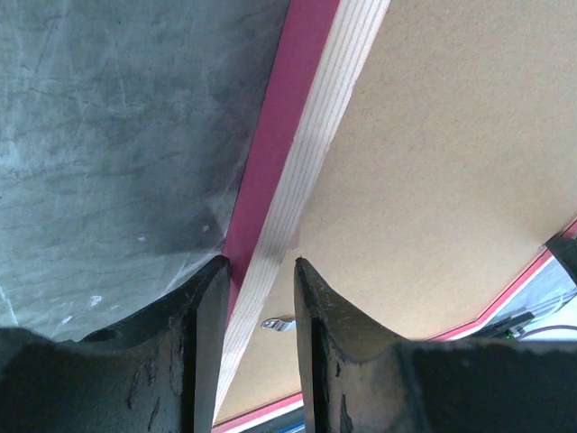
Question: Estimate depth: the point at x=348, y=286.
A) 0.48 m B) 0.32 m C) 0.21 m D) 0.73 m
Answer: C) 0.21 m

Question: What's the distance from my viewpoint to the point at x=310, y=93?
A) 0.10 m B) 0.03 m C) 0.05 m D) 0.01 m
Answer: A) 0.10 m

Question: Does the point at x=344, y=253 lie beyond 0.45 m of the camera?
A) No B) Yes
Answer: A) No

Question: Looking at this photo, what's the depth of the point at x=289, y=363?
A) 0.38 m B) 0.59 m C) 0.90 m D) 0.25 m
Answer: D) 0.25 m

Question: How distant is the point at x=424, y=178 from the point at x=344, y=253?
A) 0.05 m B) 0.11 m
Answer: A) 0.05 m

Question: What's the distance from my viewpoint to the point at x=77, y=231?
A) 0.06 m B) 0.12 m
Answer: B) 0.12 m

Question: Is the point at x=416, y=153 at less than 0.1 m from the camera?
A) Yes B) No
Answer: B) No

